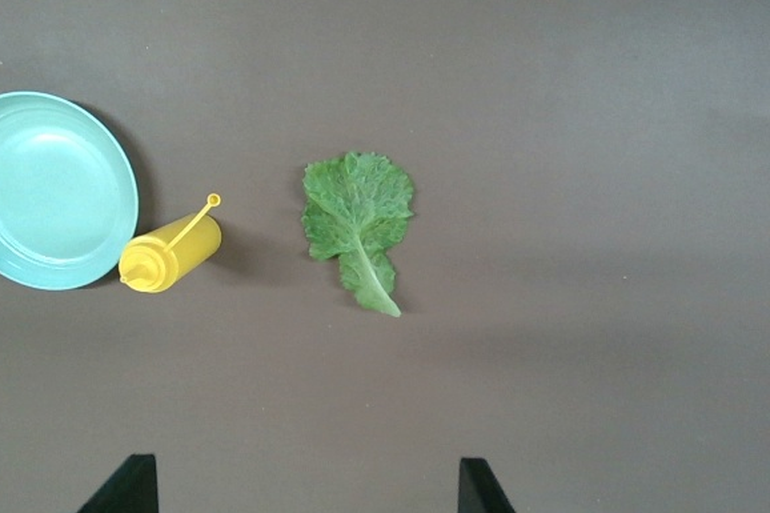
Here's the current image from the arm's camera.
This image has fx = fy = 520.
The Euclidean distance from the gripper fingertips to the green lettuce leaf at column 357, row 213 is 37.6 cm.
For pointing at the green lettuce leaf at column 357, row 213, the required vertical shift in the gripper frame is up.
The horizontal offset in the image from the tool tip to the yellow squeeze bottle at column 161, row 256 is 13.2 cm to the left.
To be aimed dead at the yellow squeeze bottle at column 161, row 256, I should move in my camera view up.
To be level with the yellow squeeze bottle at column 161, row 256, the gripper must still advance 24.7 cm.
